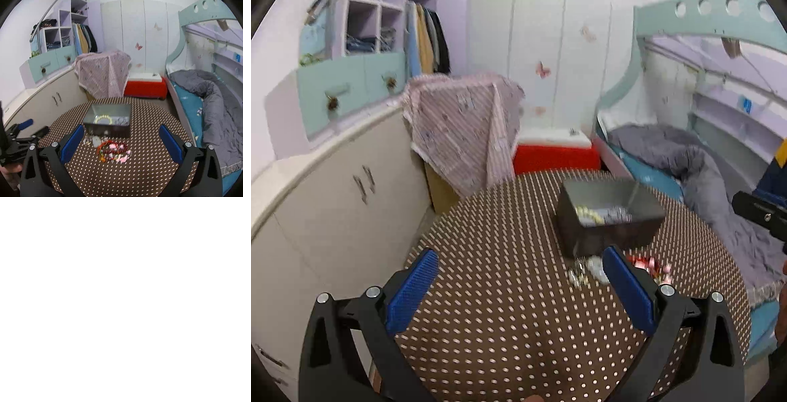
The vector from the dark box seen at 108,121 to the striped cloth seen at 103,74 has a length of 32 inches.
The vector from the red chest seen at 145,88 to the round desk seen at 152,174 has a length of 55 inches.
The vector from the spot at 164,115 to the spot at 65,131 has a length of 16 inches.
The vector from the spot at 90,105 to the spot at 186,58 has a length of 70 inches.
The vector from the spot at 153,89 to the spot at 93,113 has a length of 51 inches.
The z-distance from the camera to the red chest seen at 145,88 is 58 inches.
